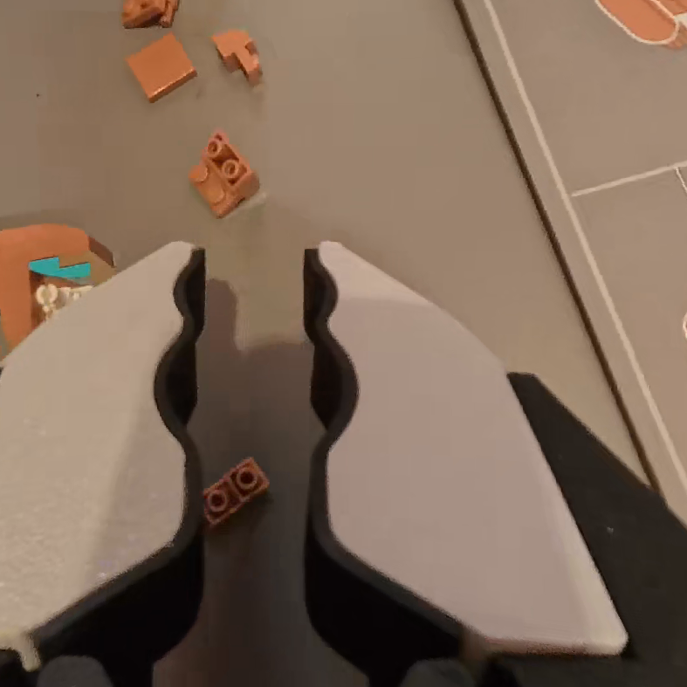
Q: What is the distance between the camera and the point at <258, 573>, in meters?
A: 0.161 meters.
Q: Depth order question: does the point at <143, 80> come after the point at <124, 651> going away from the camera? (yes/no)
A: Yes.
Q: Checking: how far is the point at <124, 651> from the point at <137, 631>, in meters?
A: 0.003 meters.
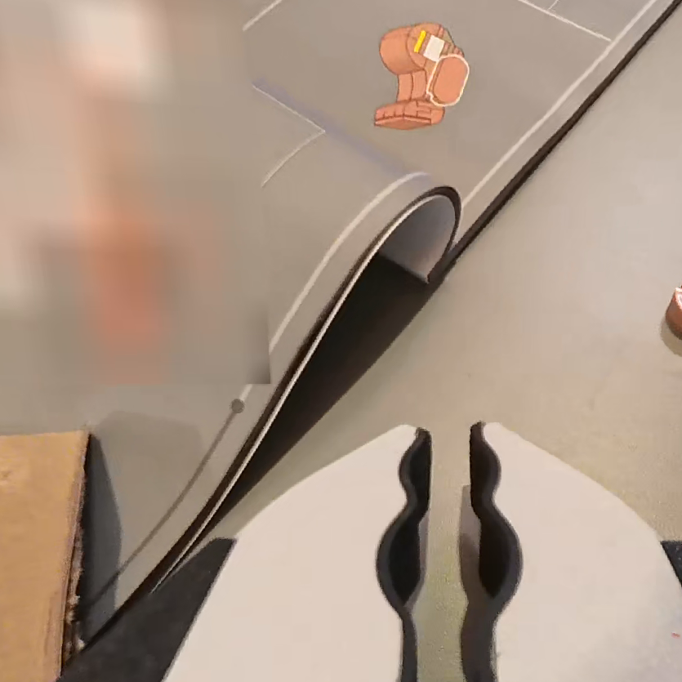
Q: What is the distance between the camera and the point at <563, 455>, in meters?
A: 0.154 meters.
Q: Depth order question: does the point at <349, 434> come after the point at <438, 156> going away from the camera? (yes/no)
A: No.
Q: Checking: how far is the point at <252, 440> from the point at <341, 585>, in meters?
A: 0.079 meters.
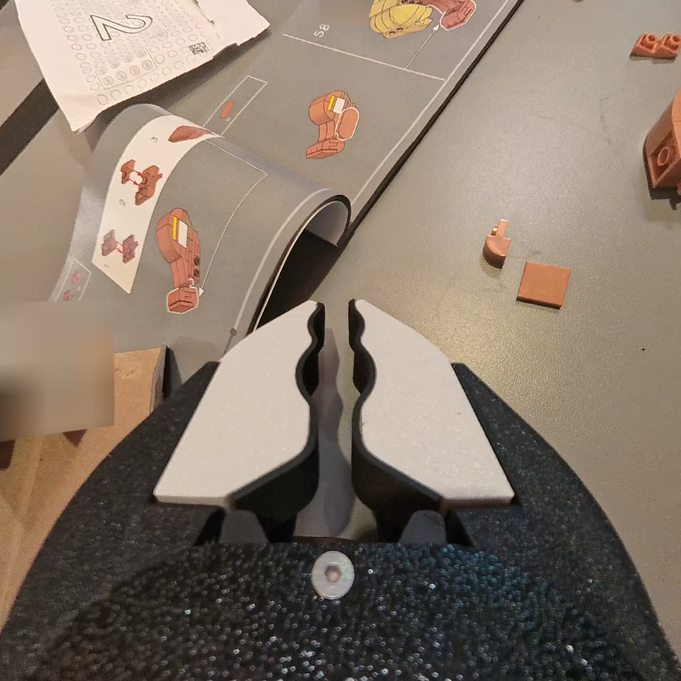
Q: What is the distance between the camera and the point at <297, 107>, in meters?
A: 0.195 meters.
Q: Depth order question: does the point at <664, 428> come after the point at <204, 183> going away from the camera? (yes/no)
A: No.
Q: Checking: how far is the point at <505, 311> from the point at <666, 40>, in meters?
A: 0.140 meters.
